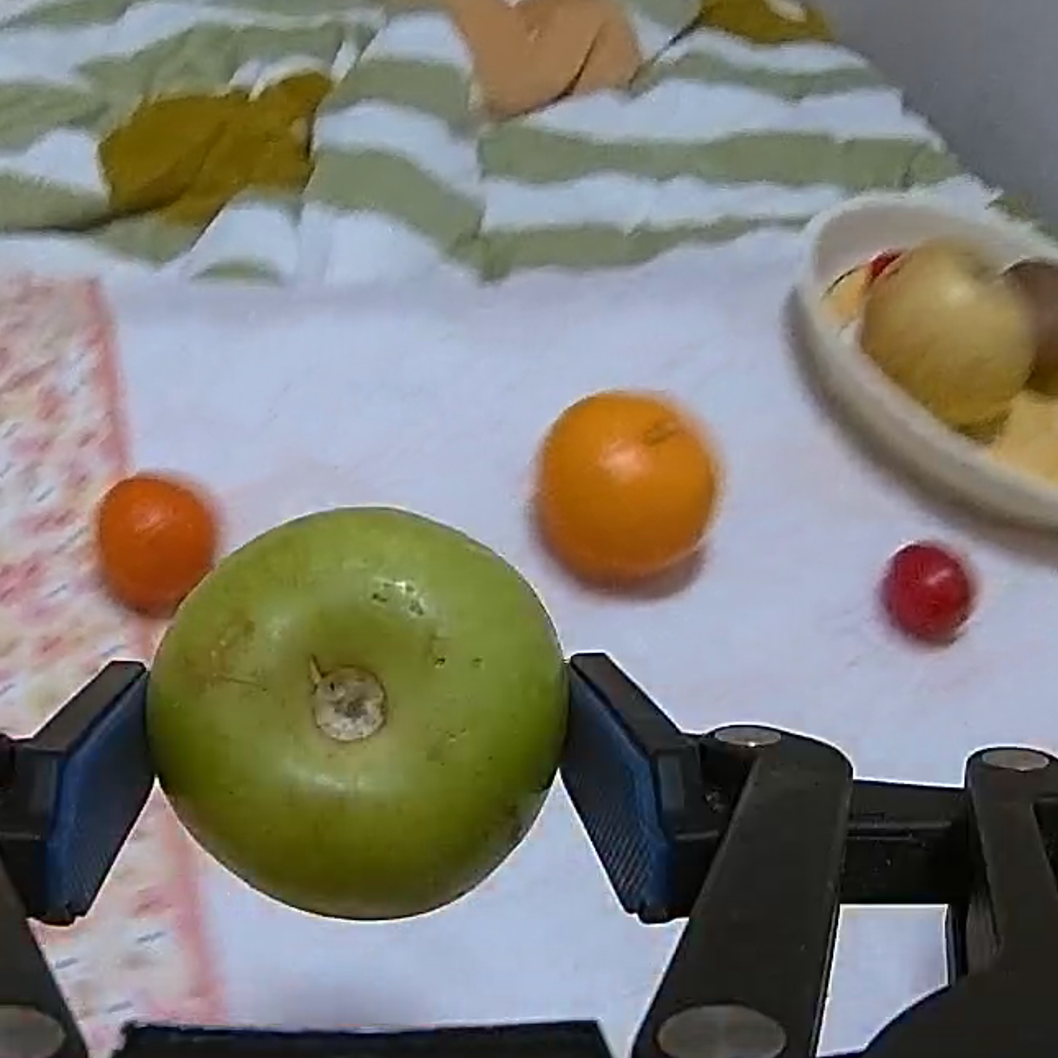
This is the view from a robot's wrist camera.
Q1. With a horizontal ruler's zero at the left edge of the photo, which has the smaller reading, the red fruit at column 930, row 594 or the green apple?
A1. the green apple

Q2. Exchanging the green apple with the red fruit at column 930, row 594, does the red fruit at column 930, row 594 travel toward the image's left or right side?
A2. left

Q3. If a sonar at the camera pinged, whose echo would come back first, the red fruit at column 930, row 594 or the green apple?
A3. the green apple

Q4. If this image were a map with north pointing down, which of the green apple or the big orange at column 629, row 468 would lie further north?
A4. the green apple

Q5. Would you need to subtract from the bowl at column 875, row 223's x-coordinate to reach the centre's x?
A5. yes

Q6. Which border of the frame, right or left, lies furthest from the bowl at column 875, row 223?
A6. left

